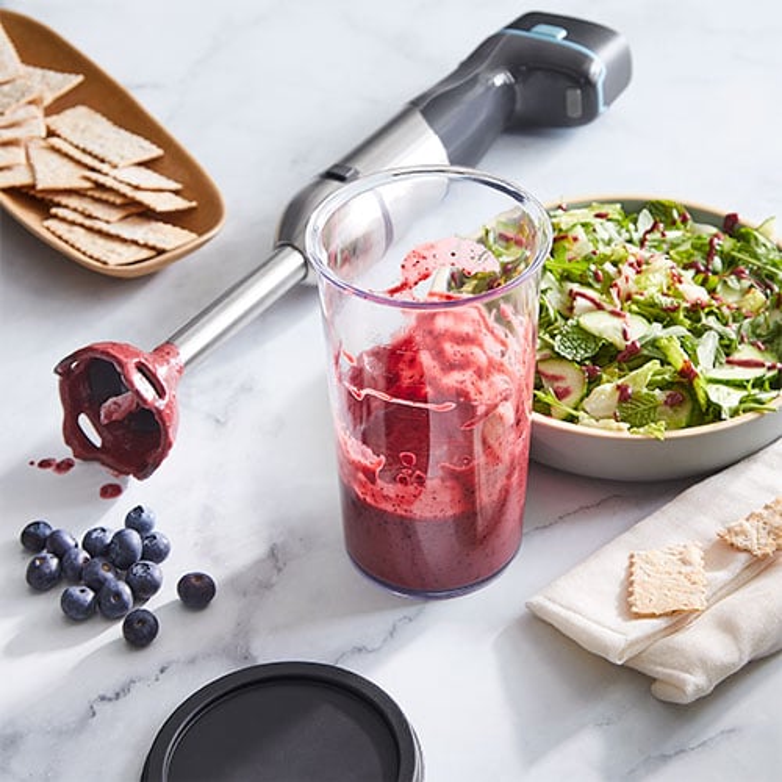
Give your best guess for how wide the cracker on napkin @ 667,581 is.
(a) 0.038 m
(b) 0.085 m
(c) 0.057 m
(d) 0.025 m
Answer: (a) 0.038 m
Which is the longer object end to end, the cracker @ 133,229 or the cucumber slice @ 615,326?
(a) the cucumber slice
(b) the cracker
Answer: (b) the cracker
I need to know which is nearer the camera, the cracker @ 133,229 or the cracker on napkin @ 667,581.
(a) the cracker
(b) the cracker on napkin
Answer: (b) the cracker on napkin
